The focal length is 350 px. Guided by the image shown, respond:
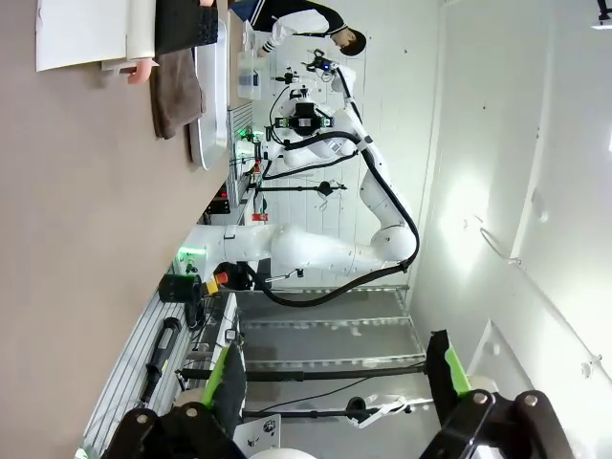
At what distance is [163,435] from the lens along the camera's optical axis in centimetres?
8.4

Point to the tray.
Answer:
(208, 86)

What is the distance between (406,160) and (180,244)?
138.86 inches

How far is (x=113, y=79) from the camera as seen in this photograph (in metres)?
0.35

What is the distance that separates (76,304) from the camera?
0.969 feet

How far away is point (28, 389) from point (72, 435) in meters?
0.08

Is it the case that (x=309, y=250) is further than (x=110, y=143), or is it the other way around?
(x=309, y=250)

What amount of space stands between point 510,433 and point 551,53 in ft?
7.90

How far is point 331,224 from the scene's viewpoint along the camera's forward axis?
3.96m

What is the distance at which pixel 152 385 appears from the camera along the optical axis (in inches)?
28.26

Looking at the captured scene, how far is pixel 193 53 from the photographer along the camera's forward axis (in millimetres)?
589

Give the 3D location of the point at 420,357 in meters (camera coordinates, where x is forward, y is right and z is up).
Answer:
(3.467, 1.234, -1.322)

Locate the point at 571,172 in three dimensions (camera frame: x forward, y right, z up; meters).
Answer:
(1.571, 1.532, 0.360)

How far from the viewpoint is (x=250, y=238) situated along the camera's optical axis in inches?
39.62

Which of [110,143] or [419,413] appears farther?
[419,413]

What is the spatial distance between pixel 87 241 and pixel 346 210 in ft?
11.98

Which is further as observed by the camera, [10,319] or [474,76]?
[474,76]

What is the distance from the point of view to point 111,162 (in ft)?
1.20
